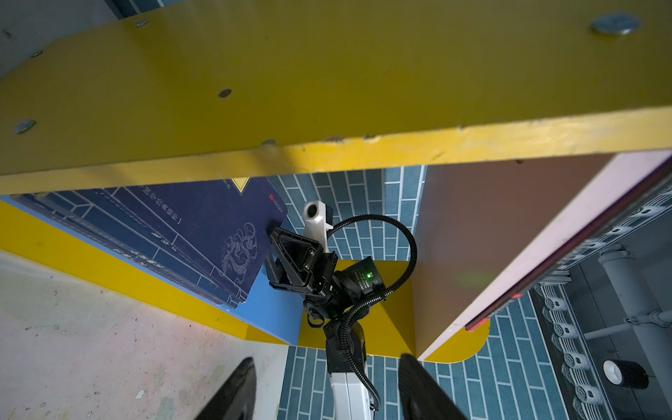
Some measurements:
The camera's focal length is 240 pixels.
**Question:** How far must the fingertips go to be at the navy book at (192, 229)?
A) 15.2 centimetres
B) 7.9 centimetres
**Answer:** A) 15.2 centimetres

